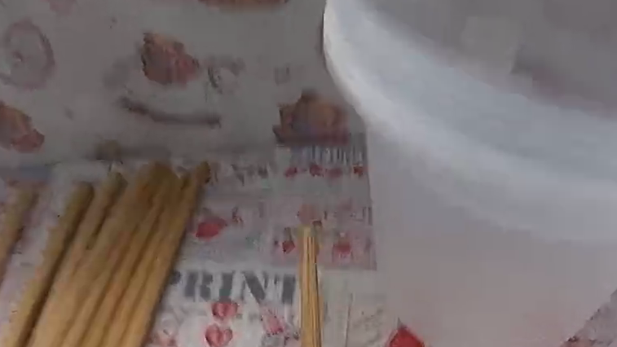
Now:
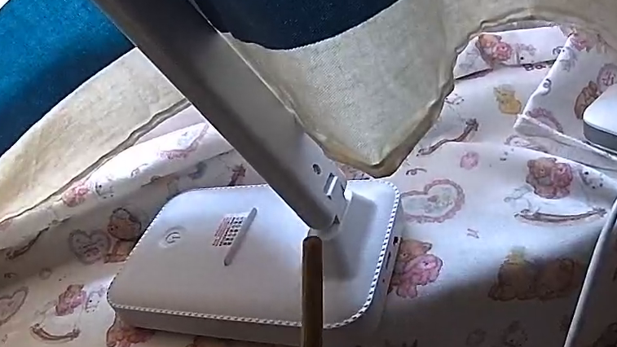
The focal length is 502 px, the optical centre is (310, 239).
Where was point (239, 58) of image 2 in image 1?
out of view
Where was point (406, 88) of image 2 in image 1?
out of view
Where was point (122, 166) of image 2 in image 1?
out of view
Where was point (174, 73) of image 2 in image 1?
out of view
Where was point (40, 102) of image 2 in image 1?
out of view
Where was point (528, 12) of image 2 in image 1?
out of view
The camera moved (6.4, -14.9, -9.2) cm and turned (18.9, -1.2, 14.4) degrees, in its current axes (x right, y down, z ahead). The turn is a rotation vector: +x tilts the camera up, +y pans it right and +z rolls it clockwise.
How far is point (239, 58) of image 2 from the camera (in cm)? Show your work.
Same point in image 1: out of view, so can't triangulate
Depth by eye ≈ 16.2 cm
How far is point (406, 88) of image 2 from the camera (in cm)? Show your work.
Same point in image 1: out of view, so can't triangulate
Depth by eye ≈ 13.7 cm
